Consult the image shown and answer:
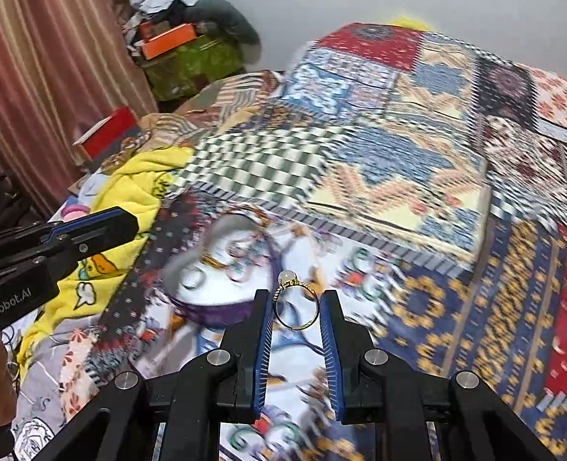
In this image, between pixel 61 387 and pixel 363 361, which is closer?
pixel 363 361

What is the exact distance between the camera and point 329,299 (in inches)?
4.36

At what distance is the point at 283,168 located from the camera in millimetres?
330

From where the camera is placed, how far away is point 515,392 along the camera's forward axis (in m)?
0.144

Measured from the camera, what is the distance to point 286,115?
0.539 m

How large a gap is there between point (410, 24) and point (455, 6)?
0.814 ft

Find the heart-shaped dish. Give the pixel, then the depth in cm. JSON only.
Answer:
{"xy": [209, 278], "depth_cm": 24.5}

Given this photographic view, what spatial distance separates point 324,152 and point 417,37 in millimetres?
544

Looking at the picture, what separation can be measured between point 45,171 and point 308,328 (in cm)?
176.4

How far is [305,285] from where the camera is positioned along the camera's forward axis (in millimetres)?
247

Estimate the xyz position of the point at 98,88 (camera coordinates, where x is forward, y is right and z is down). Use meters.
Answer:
(1.399, -1.114, -0.842)

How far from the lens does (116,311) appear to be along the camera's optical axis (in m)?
0.299

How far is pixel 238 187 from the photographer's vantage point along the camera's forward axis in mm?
340

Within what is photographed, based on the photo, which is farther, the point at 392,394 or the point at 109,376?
the point at 109,376

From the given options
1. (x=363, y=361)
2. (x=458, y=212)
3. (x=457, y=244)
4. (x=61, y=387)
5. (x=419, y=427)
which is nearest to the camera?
(x=419, y=427)

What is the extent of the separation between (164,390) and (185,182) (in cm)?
39.2

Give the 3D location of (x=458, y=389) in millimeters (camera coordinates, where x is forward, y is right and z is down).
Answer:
(59, 44, 41)

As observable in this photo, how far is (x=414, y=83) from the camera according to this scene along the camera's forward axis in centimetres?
52.4

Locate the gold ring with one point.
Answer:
(297,304)
